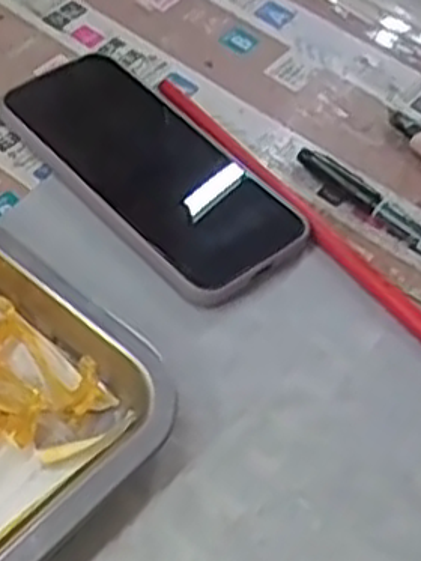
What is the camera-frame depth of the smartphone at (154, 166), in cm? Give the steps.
Opposite edges: (44, 72), (262, 273)
Actual span across the line of sight ≈ 14.8 cm
Span in pixels = √((262 - 44)² + (273 - 72)²) = 297 px
Focal length ≈ 940 px
Distance = focal length × actual span / span in pixels = 940 × 14.8 / 297 = 46.8 cm
